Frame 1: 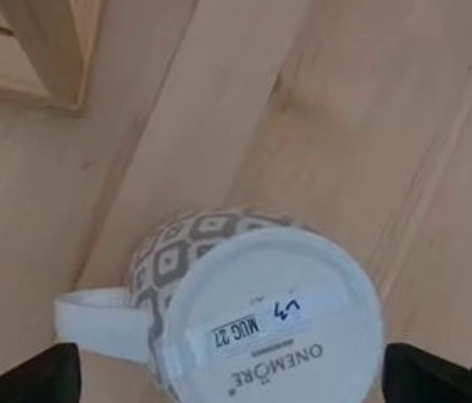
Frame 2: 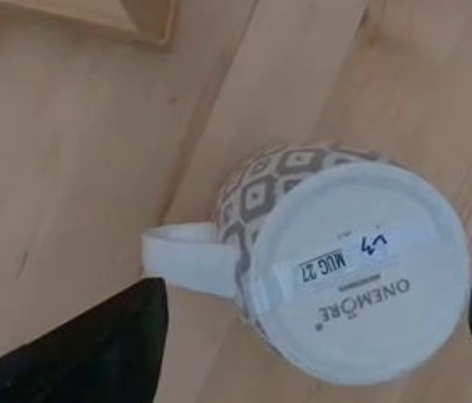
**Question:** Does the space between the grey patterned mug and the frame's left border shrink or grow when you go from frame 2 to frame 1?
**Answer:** shrink

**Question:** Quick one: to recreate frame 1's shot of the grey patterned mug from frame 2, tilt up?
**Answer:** yes

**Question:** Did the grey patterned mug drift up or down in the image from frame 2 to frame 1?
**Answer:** down

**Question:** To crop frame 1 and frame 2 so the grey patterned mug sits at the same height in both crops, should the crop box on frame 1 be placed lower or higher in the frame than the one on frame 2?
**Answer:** lower

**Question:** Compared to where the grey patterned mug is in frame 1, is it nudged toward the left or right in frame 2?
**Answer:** right

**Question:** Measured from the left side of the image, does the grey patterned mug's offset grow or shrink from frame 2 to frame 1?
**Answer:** shrink

